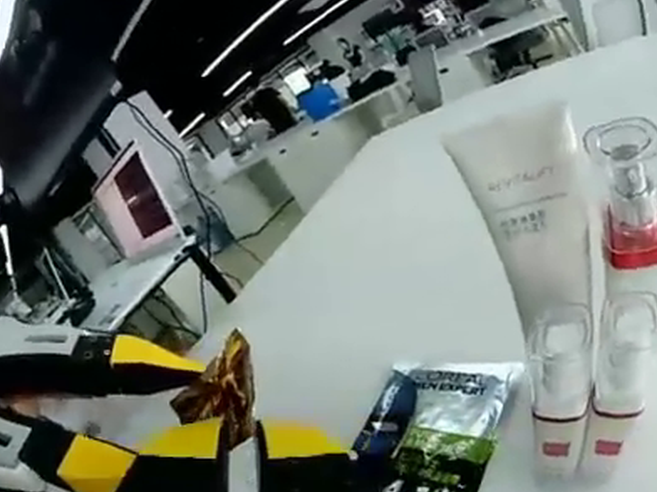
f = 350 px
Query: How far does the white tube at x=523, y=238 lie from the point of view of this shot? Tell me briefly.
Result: The camera is separated from the white tube at x=523, y=238 by 145 mm.
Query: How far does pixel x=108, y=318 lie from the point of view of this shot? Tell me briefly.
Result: The camera is separated from pixel x=108, y=318 by 550 mm.
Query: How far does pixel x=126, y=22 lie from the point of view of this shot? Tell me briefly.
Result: The camera is separated from pixel x=126, y=22 by 2563 mm.
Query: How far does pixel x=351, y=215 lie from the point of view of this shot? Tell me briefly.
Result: The camera is separated from pixel x=351, y=215 by 697 mm.
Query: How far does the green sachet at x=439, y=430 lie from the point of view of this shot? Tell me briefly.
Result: The camera is separated from the green sachet at x=439, y=430 by 222 mm.
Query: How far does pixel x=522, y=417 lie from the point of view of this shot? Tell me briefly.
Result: The camera is separated from pixel x=522, y=417 by 196 mm.
